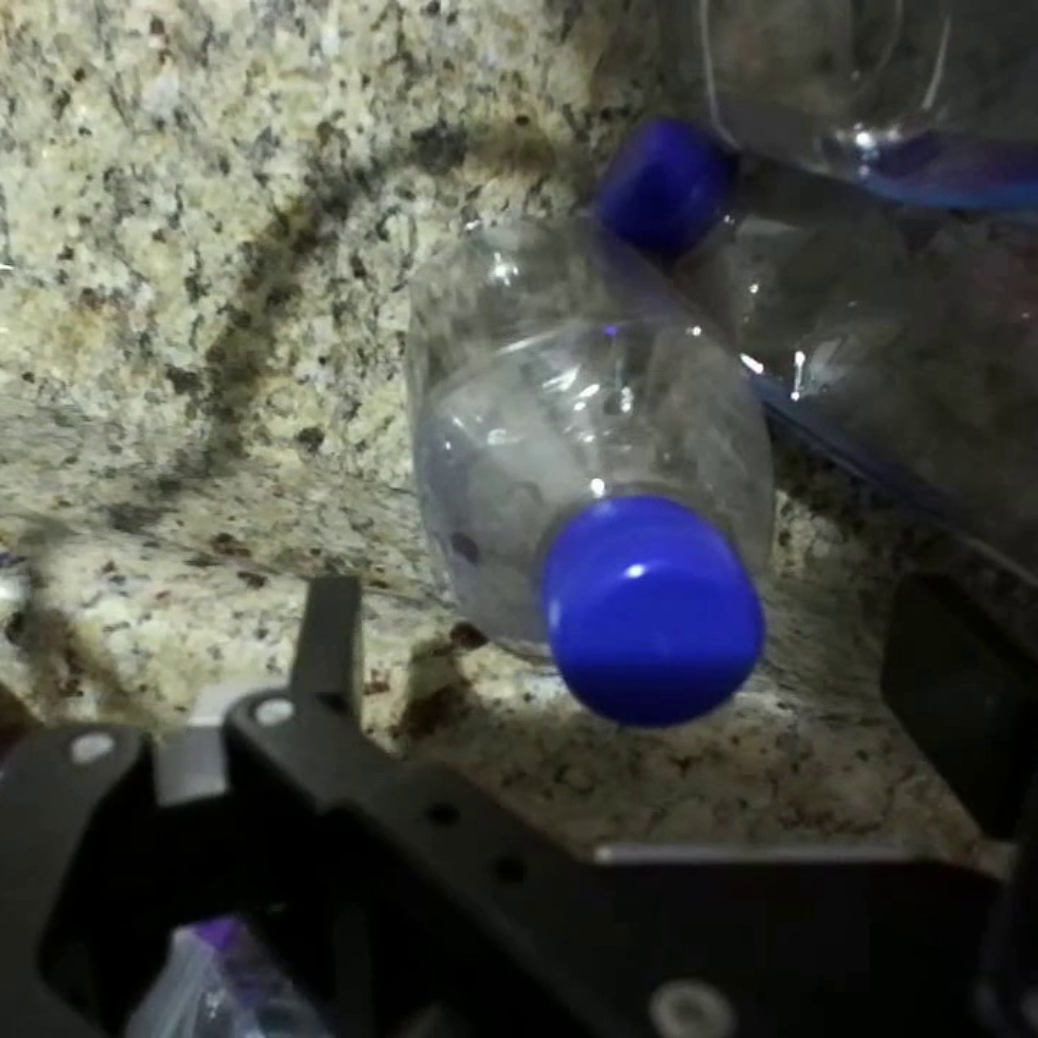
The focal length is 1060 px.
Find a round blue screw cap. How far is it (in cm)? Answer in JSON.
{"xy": [671, 175], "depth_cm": 24.6}
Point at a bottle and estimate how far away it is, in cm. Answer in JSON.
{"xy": [645, 564], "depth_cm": 12.0}
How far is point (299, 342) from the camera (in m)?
0.307
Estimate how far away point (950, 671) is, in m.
0.135
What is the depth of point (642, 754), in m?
0.228
